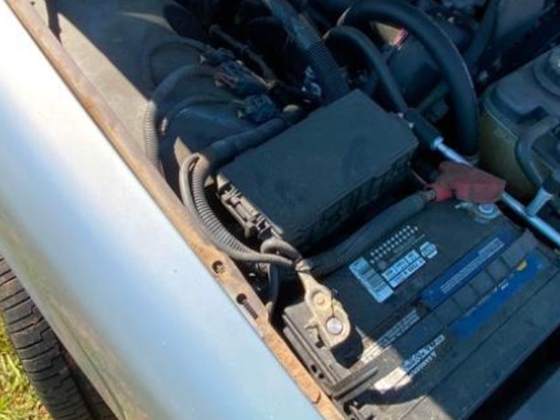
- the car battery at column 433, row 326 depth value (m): 0.908
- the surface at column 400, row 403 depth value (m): 0.861
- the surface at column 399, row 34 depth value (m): 1.161
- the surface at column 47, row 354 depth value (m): 1.203
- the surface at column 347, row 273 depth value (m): 0.934
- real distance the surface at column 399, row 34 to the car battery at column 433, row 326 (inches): 16.1
